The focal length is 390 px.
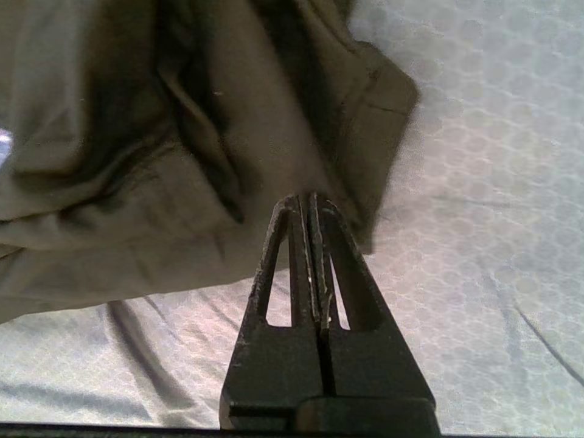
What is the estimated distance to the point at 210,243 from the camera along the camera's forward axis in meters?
0.151

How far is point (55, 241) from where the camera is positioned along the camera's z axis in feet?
0.411

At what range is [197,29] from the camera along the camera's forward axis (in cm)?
12.5

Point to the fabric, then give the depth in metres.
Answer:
(122, 183), 0.128 metres

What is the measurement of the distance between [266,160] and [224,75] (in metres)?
0.031

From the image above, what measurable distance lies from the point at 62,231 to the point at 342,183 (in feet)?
0.320

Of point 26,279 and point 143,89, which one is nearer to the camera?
point 143,89

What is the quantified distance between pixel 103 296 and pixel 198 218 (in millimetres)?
79

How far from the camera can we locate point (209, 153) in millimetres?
135

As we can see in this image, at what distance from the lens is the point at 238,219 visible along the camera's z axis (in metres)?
0.141

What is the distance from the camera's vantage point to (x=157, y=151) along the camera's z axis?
0.418 feet

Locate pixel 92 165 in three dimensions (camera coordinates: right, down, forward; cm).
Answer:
(-6.4, -1.7, 12.1)

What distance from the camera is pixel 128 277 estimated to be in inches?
6.56

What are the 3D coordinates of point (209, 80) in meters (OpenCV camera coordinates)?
(-0.028, -0.046, 0.130)

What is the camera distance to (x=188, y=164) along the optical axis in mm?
126

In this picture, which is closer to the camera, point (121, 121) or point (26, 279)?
point (121, 121)

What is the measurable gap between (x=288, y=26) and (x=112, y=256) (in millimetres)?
114
